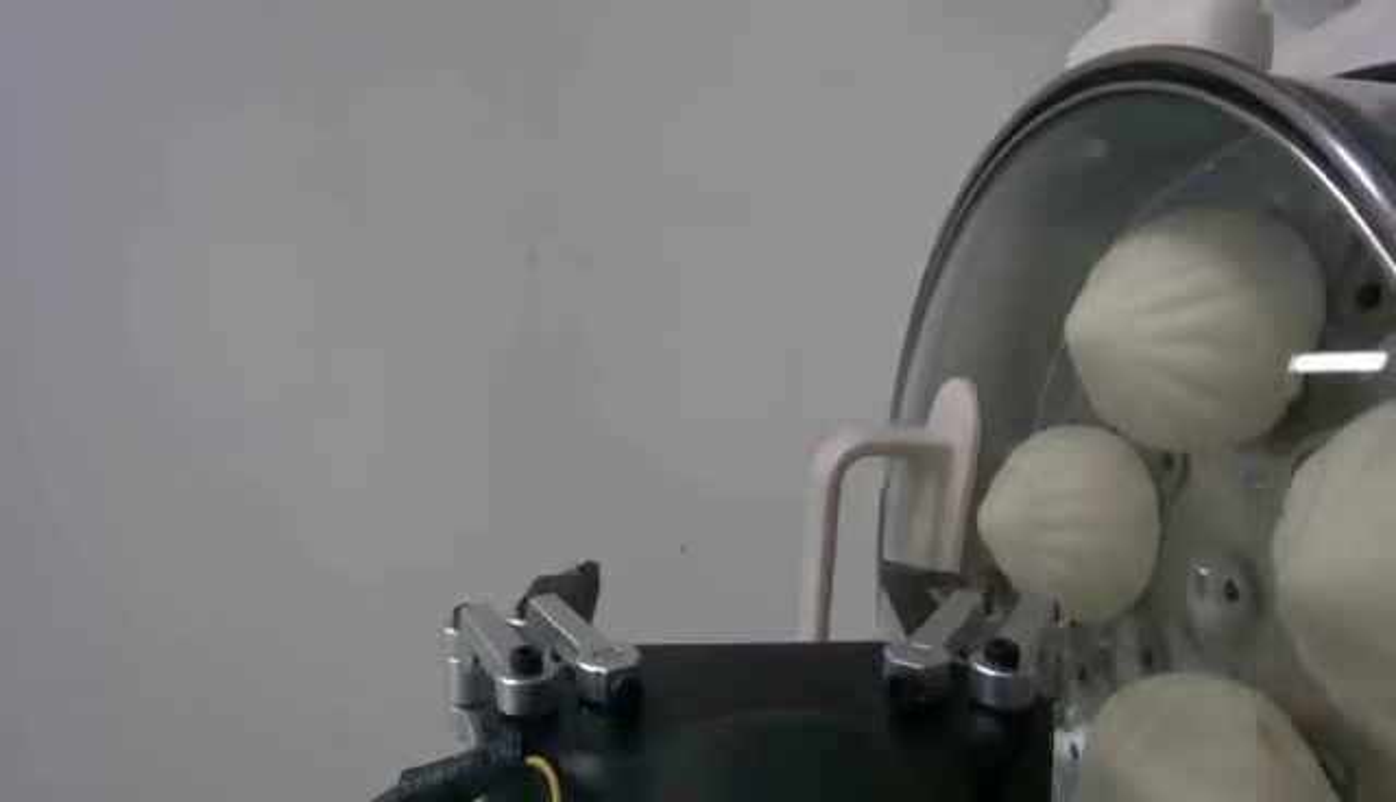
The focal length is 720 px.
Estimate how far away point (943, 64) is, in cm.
56.1
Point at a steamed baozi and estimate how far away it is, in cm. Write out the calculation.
Position in the image: (1194, 317)
Edge pixels: (1145, 442), (1239, 212)
Size in the image = √((1239 - 1145)² + (442 - 212)²) = 248 px
Real size ≈ 7.5 cm
Distance = focal length · real size / size in the image = 720 · 7.5 / 248 = 21.8 cm
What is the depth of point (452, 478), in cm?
56.3
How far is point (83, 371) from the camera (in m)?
0.561
